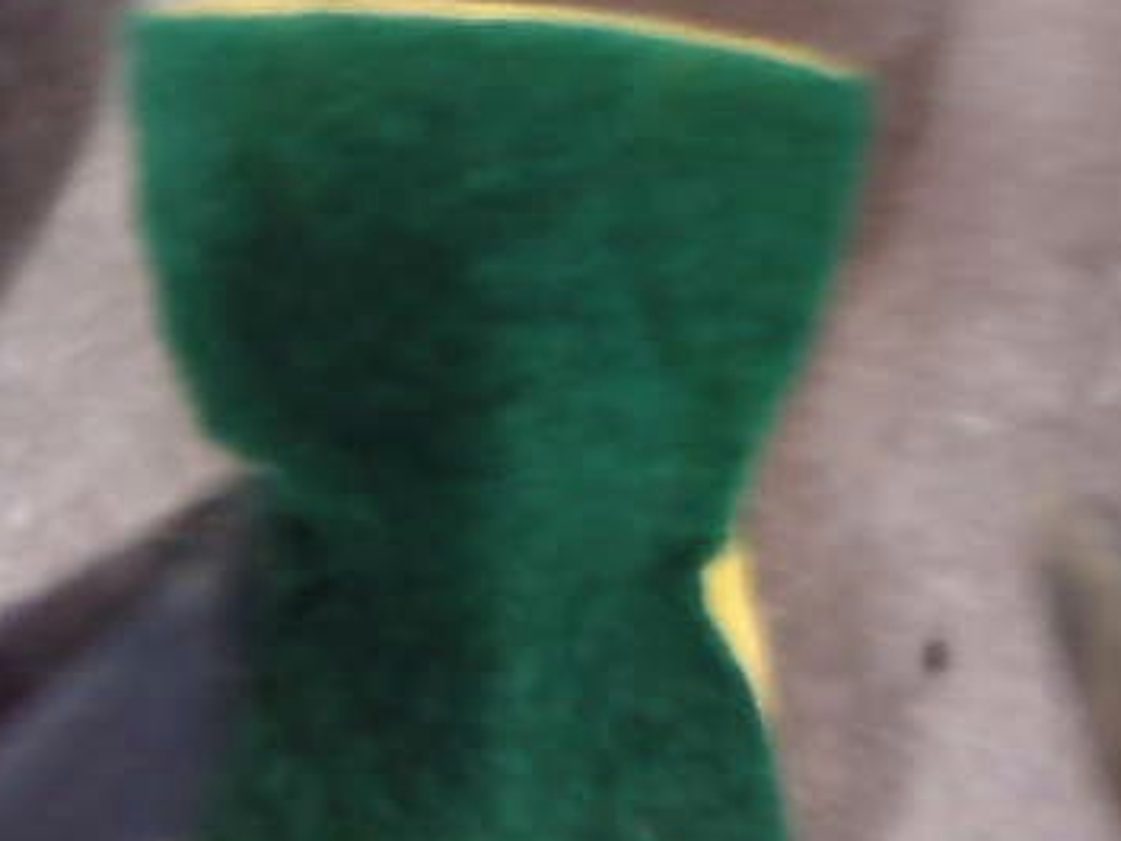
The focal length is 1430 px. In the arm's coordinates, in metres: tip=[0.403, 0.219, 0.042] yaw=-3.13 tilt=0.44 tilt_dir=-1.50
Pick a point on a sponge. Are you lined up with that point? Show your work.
Sponge: at (492, 339)
Where the gripper would land: (657, 512)
Error right in the picture ≈ -0.014 m
Error up in the picture ≈ 0.016 m
Picture right, in the arm's axes = (cos(yaw), sin(yaw)) = (cos(-3.13), sin(-3.13)) = (-1.000, -0.012)
Picture up, in the arm's axes = (-sin(yaw), cos(yaw)) = (0.012, -1.000)
Move = error right × picture right + error up × picture up = -0.014 × (-1.000, -0.012) + 0.016 × (0.012, -1.000) = (0.014, -0.016) m
Target = tip + move = (0.403, 0.219) + (0.014, -0.016) = (0.417, 0.203) m
Length of the move = √(0.014² + (-0.016)²) = 0.021 m
Lined up (within 0.02 m)? 0.021 ≥ 0.02, so no
